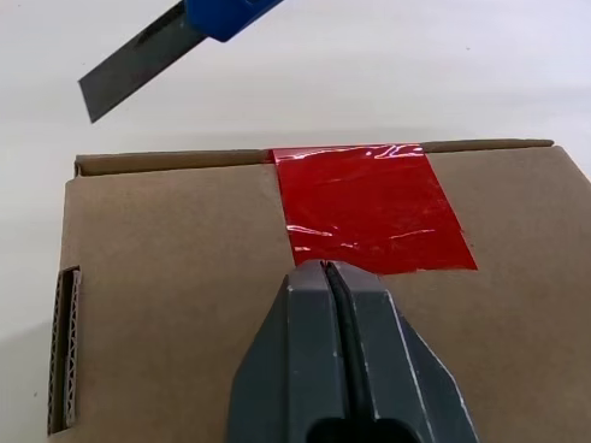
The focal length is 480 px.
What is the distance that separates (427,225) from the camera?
0.13 m

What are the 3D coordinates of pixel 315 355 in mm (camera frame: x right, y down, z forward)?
(3, 18, 63)

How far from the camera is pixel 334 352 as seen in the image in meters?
0.06

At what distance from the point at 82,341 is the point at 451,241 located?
0.09 m

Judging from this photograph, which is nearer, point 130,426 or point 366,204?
point 130,426

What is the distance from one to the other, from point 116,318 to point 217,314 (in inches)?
0.80

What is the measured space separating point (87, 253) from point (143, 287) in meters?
0.02

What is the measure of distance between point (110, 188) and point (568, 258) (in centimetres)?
12.0

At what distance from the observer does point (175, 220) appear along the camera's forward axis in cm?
11.3

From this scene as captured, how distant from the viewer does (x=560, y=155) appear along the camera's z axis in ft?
0.50

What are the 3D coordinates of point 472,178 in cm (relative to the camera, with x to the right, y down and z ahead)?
(5.2, -1.2, 14.0)

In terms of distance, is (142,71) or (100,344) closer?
(100,344)

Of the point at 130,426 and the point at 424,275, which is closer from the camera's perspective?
the point at 130,426

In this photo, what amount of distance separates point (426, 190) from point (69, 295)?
0.312ft

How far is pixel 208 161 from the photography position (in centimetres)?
13.0

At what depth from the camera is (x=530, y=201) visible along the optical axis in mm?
137

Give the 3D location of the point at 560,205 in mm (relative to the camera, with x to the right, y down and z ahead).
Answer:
(77, -5, 138)

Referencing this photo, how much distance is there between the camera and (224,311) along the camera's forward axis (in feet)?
0.32

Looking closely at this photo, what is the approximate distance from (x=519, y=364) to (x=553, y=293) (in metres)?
0.03

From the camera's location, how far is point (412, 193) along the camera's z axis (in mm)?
133

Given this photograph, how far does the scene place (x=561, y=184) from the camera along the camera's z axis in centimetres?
14.4
